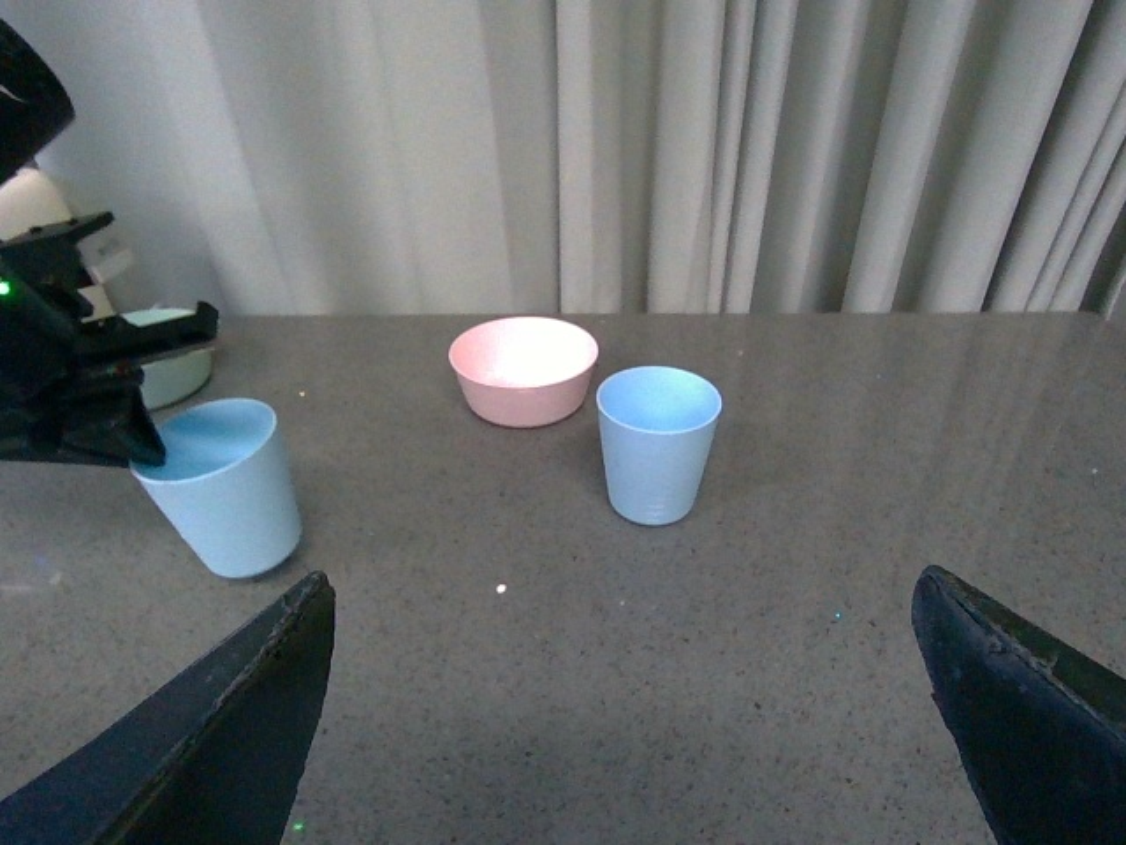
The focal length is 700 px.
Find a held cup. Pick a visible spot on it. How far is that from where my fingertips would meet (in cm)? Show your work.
Where the fingertips would meet: pixel (618, 588), depth ≈ 10.0 cm
Held cup: pixel (226, 484), depth ≈ 35.7 cm
Ahead = object depth - fingertip depth = 35.7 - 10.0 = 25.7 cm
Right of the fingertips ≈ -18.1 cm
Down from the fingertips ≈ 0.5 cm
Straight-line distance = sqrt(ahead^2 + right^2 + down^2) = sqrt(25.7^2 + (-18.1)^2 + 0.5^2) = 31.4 cm
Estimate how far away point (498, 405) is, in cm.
54.7
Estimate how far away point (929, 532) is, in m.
0.453
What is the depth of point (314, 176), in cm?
68.2
